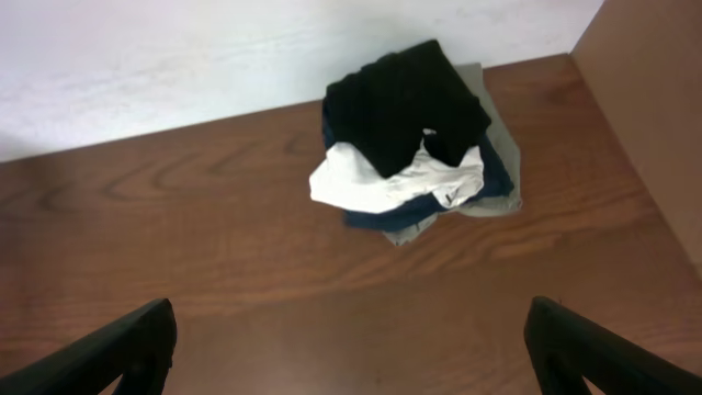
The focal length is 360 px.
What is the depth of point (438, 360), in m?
0.486
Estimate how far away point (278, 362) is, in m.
0.499
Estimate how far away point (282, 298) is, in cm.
53.4
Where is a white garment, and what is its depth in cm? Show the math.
Position in the image: (349, 187)
Edges: (309, 178), (482, 176)
Apparent size = sqrt((482 - 309)**2 + (178 - 176)**2) = 173 px
Physical size ~ 25.4 cm
Distance from the camera = focal length * physical size / apparent size = 360 * 25.4 / 173 = 52.9 cm
